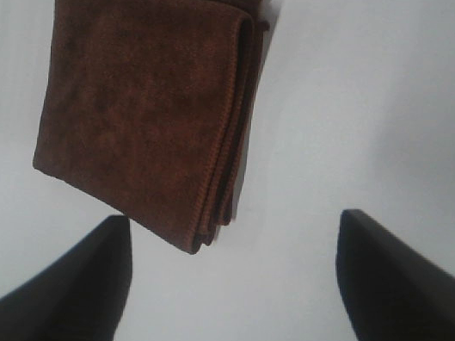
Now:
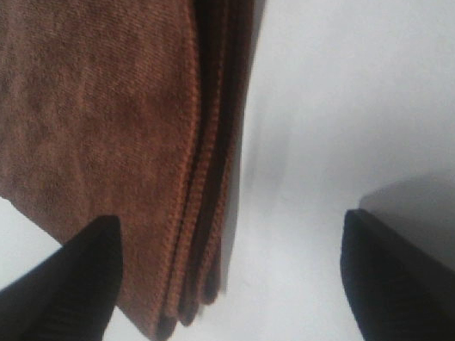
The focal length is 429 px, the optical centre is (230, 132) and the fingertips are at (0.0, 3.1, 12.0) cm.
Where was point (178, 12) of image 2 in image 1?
[227, 48]
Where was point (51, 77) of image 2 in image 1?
[119, 87]
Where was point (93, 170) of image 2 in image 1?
[148, 145]
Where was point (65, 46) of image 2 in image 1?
[135, 67]
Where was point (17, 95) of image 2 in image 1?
[85, 100]
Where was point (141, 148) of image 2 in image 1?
[187, 127]
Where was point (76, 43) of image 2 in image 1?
[143, 65]
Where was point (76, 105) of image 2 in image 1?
[139, 104]
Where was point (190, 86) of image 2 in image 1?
[228, 87]
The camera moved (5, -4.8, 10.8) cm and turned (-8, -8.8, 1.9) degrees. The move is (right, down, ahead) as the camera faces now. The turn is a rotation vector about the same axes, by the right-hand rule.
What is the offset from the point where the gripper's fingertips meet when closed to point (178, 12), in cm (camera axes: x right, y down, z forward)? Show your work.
Same point in image 1: (227, 48)
Lens distortion: small
Corrected for the turn = (227, 48) rotated by (8, 8.8, -1.9) degrees = (291, -19)
Parallax in x = 291 − 178 = 113 px
Pixels from centre = 291 − 230 = 61 px
Depth = (focal length × move right − pixels from centre × move ahead) / parallax = (429 × 5 − 61 × 10.8) / 113 = (2145 − 658.8) / 113 = 1486.2 / 113 = 13.2 cm
Right of the camera = (x − centre x) × depth / focal length = (178 − 230) × 13.2 / 429 = -1.6 cm
Down from the camera = (y − centre y) × depth / focal length = (12 − 132) × 13.2 / 429 = -3.7 cm
From the fingertips = (right, down, depth) − fingertips = (-1.6, -3.7, 13.2) − (0.0, 3.1, 12.0) = (-1.6, -6.8, 1.2) cm
Would the fingertips close on that exact spot? no
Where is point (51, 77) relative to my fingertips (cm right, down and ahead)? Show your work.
Same point in image 1: (119, 87)
Lens distortion: small
Corrected for the turn = (119, 87) rotated by (8, 8.8, -1.9) degrees = (183, 30)
Parallax in x = 183 − 51 = 132 px
Pixels from centre = 183 − 230 = -47 px
Depth = (focal length × move right − pixels from centre × move ahead) / parallax = (429 × 5 − (-47) × 10.8) / 132 = (2145 − (-507.6)) / 132 = 2652.6 / 132 = 20.1 cm
Right of the camera = (x − centre x) × depth / focal length = (51 − 230) × 20.1 / 429 = -8.4 cm
Down from the camera = (y − centre y) × depth / focal length = (77 − 132) × 20.1 / 429 = -2.6 cm
From the fingertips = (right, down, depth) − fingertips = (-8.4, -2.6, 20.1) − (0.0, 3.1, 12.0) = (-8.4, -5.7, 8.1) cm
Would the fingertips close on that exact spot? no
